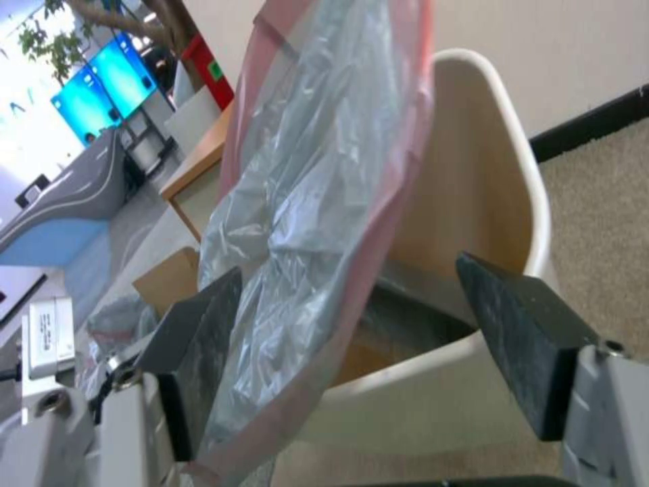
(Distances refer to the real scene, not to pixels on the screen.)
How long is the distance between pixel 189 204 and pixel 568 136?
773 millimetres

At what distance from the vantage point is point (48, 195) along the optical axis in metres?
4.648

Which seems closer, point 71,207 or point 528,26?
point 528,26

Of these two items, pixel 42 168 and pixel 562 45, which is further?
pixel 42 168

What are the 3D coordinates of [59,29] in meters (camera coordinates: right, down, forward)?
(-3.954, -2.426, 4.847)

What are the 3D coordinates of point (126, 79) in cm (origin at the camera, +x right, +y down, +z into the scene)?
(-336.0, -211.3, 548.7)

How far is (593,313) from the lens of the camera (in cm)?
51.6

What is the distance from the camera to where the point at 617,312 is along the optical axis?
500mm

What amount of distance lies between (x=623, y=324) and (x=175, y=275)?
46.15 inches

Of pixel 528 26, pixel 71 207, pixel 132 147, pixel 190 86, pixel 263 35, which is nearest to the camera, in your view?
pixel 263 35

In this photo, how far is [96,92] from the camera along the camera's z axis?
17.298 feet

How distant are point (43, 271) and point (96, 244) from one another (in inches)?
33.58

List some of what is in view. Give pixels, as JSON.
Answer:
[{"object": "white tag", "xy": [51, 329]}]

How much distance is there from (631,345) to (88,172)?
606.1 cm

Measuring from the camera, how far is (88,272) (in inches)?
153.63

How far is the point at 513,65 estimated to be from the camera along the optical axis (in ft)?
2.182

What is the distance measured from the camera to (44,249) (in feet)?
15.252

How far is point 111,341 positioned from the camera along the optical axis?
3.706ft
